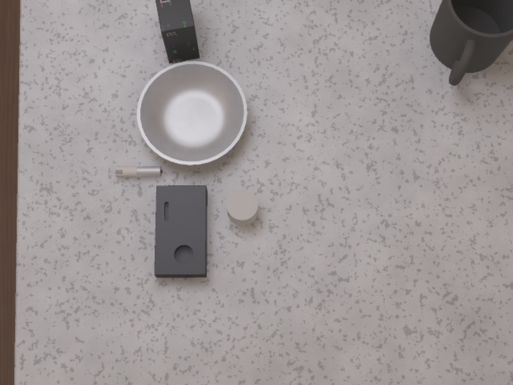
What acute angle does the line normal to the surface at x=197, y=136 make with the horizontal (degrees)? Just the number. 90
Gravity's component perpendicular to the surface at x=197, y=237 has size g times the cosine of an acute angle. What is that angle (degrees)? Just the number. 0
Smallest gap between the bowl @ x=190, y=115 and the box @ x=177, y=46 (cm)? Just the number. 1.2
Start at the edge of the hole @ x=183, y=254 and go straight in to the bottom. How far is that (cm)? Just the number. 0.9
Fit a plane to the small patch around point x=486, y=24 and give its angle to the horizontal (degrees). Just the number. 0
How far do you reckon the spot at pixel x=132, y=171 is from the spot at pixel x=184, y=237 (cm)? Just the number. 8.6
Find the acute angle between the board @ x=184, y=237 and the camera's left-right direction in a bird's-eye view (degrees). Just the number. 89
